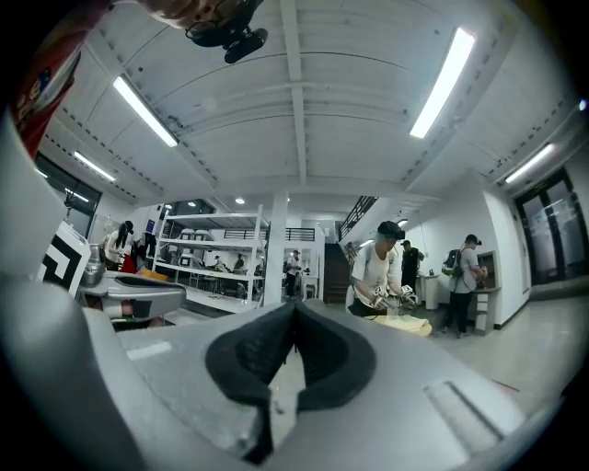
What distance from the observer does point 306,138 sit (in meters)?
1.791

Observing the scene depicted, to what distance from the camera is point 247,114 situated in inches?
55.80

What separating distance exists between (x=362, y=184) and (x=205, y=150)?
297.1 centimetres

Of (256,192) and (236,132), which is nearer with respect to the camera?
(236,132)

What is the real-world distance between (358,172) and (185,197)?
4.073 meters

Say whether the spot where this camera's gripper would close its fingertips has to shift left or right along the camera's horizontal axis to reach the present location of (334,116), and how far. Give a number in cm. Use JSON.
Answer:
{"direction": "right", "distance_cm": 49.4}

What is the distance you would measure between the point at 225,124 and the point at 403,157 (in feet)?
9.302

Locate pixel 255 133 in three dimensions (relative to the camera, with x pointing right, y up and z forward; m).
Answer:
(-0.598, 1.483, 1.728)

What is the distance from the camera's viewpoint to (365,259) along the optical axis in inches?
47.82

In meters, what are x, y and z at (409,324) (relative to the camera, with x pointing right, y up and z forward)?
(0.896, -0.706, 0.791)

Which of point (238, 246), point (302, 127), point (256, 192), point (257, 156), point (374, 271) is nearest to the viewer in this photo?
point (374, 271)

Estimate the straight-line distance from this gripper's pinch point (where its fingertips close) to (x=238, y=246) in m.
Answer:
1.933

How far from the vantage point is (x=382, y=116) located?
1265 mm

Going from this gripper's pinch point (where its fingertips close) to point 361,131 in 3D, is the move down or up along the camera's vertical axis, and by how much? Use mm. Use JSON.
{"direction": "up", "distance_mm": 1489}

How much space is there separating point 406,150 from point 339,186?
1.341m

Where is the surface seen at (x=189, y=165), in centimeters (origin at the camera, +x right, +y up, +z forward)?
(-192.9, 125.7, 197.7)

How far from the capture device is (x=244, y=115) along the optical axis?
1.427m

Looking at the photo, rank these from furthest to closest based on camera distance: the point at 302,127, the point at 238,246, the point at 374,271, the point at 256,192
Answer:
the point at 256,192 > the point at 238,246 > the point at 302,127 > the point at 374,271

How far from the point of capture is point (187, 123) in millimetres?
1373

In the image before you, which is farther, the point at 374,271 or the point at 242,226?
the point at 242,226

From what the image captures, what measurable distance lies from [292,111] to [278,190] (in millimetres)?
1429

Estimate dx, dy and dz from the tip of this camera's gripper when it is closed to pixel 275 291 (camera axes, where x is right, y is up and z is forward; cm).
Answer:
(-31.6, -83.9, 197.5)

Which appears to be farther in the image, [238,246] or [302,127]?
[238,246]

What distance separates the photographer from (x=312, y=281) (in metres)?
4.323

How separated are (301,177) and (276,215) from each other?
831mm

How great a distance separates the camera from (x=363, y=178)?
2.500 metres

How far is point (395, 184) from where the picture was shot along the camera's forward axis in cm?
244.2
